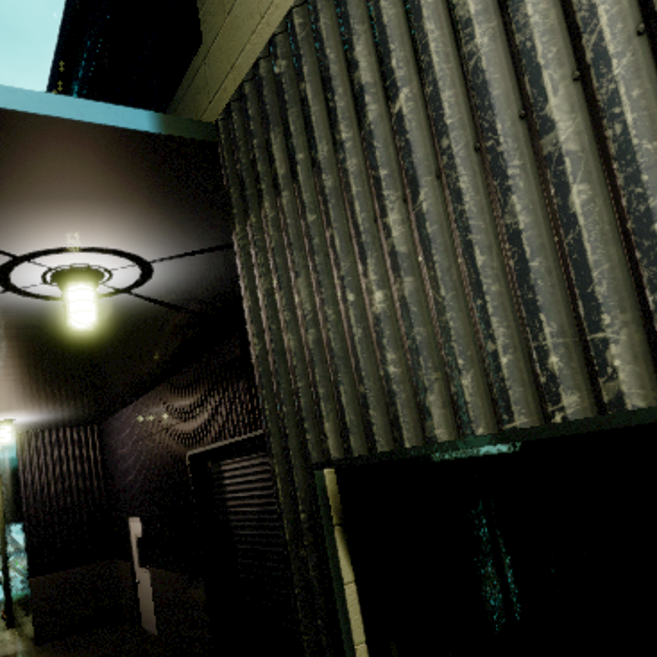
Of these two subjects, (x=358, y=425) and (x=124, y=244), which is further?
(x=124, y=244)

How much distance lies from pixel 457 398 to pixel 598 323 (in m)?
0.52

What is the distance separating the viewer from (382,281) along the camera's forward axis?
2.15m

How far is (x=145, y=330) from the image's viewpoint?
6687 mm

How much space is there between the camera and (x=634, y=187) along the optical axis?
55.7 inches

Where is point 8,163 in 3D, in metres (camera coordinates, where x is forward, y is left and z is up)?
(3.08, 1.73, 0.88)

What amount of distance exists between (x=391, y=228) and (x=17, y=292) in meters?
3.98

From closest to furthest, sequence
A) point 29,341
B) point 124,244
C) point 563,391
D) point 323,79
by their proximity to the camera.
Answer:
point 563,391
point 323,79
point 124,244
point 29,341

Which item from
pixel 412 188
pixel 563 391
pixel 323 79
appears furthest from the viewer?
pixel 323 79

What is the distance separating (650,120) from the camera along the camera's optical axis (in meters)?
1.39

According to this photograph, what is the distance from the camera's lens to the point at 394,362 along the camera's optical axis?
2.10 meters

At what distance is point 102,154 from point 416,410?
90.9 inches

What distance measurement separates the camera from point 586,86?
152 cm

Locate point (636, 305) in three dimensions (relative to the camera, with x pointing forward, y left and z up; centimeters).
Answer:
(141, -72, 5)

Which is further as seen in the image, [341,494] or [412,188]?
[341,494]

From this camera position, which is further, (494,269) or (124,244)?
(124,244)

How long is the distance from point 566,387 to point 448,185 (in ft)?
2.43

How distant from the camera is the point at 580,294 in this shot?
152cm

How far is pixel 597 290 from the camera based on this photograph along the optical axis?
1.49 m

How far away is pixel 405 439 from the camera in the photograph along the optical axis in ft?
6.74

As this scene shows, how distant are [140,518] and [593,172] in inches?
467

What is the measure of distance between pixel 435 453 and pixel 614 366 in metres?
0.74

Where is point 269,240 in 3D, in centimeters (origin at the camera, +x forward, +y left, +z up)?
(284, 29, 42)
